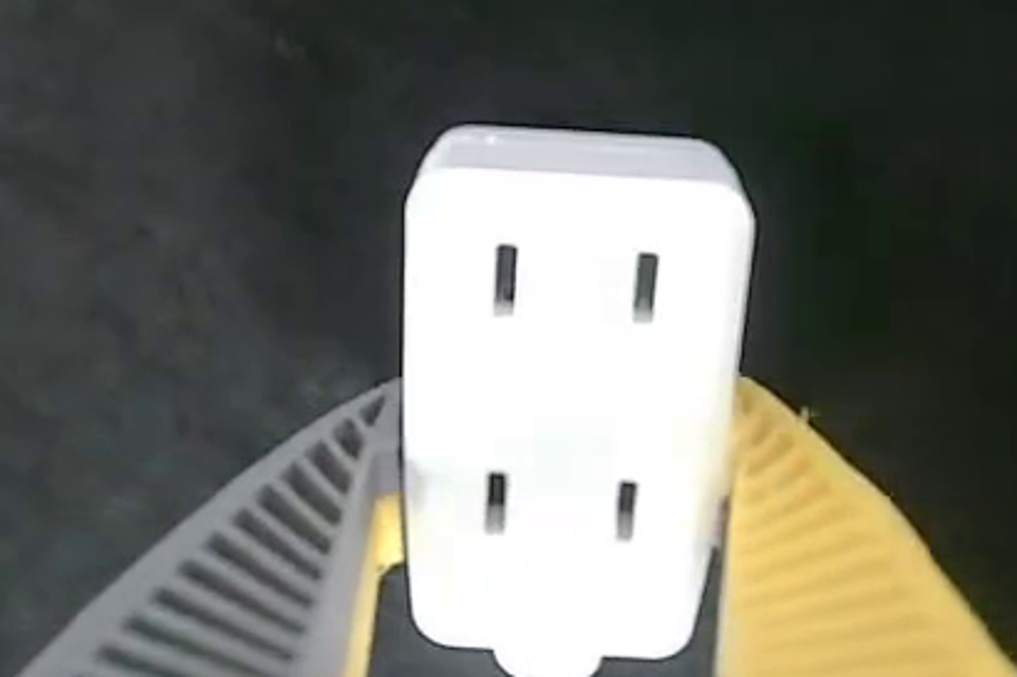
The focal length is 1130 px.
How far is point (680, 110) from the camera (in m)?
0.114
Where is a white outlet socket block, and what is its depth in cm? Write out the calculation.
Position in the image: (574, 259)
Edge pixels: (403, 397), (730, 417)
Size in the image = √((730 − 403)² + (417 − 397)²) = 328 px
Physical size ≈ 3.1 cm
Depth = focal length × physical size ÷ size in the image = 1130 × 3.1 ÷ 328 = 10.7 cm
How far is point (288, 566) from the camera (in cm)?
9.6
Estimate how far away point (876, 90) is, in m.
0.112
